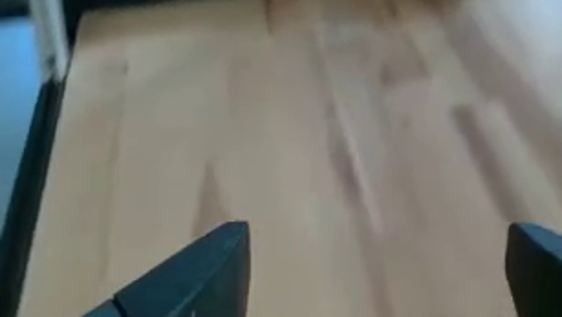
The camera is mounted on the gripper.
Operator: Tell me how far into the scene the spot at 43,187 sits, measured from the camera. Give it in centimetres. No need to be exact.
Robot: Approx. 46 cm
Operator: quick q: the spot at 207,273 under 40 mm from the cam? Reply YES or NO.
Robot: NO
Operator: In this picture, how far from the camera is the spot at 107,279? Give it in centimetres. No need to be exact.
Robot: Approx. 39 cm
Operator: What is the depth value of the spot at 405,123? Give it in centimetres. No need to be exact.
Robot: Approx. 47 cm
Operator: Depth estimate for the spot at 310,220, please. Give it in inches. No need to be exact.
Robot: Approx. 16 in
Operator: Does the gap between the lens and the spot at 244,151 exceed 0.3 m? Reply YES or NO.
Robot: YES
